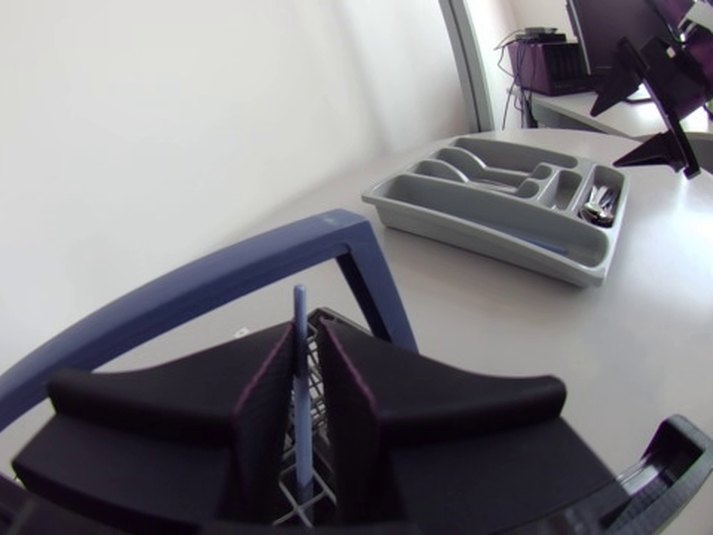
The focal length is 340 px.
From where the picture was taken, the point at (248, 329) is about 39.7 centimeters away.
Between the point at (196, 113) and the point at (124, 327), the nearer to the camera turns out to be the point at (124, 327).
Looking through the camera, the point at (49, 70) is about 30.2 centimeters away.
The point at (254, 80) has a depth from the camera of 58.5 centimeters.
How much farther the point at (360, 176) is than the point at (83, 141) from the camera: 35.3 centimeters.
